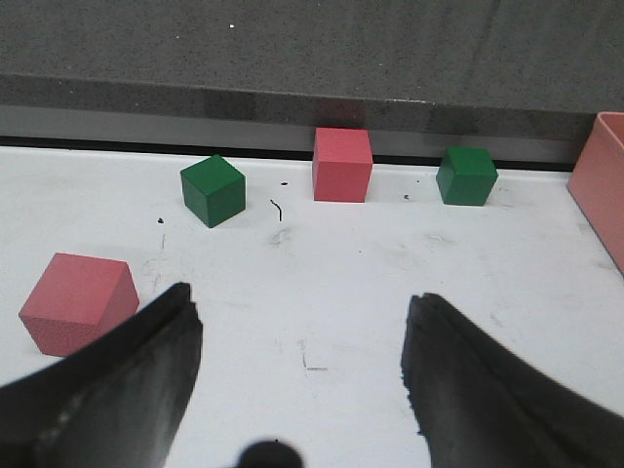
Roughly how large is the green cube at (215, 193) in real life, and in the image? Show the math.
Physical size ~ 6.5 cm
Edges: (200, 162), (228, 217)
Apparent size = sqrt((228 - 200)**2 + (217 - 162)**2) = 62 px
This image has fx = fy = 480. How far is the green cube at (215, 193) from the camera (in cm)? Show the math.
Depth = focal length * physical size / apparent size = 480 * 6.5 / 62 = 50.3 cm
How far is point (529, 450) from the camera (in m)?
0.068
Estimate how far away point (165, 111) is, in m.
0.543
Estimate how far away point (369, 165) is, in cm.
50.9
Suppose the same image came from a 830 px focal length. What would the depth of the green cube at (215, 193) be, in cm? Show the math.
Depth = focal length * physical size / apparent size = 830 * 6.5 / 62 = 87.0 cm
